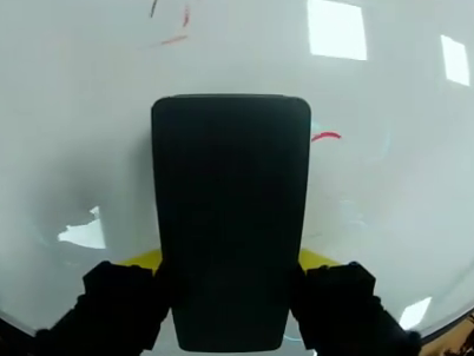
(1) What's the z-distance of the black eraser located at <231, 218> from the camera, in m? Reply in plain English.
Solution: In this image, the depth of the black eraser located at <231, 218> is roughly 0.079 meters.
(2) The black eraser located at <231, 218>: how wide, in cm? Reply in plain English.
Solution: To grasp the black eraser located at <231, 218>, the gripper must open about 4.9 centimeters.
